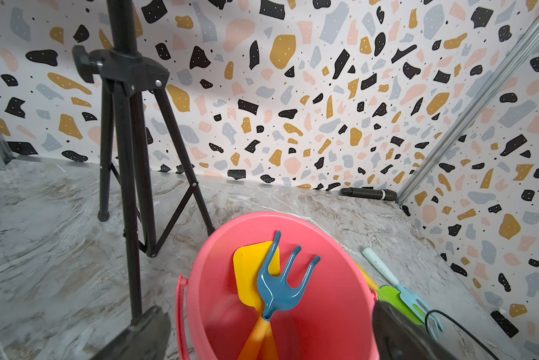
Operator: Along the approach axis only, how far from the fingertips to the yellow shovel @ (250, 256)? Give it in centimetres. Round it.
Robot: roughly 18 cm
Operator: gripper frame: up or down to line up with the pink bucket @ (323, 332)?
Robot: down
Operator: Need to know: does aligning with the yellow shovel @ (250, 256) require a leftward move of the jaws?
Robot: yes
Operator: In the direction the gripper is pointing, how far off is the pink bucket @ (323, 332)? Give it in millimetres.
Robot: roughly 123 mm
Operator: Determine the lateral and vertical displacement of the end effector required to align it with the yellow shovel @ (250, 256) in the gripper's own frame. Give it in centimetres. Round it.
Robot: left 3 cm, then down 13 cm
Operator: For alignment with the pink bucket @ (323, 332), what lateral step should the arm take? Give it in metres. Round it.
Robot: right 0.08 m
